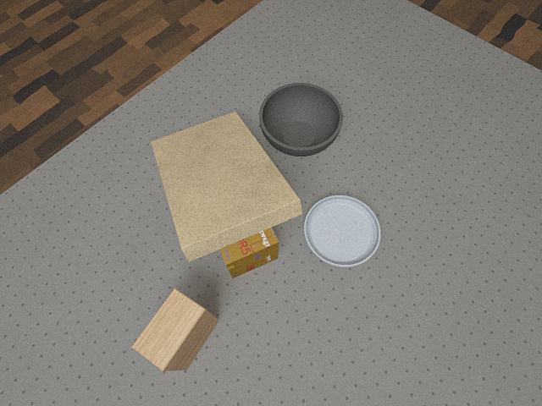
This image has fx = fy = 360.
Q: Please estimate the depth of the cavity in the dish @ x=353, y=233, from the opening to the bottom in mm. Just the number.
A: 9
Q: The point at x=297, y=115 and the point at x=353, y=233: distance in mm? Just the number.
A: 156
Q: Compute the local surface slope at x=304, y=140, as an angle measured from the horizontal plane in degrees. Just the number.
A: 0
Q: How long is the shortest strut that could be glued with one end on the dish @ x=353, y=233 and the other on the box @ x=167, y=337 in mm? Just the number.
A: 109
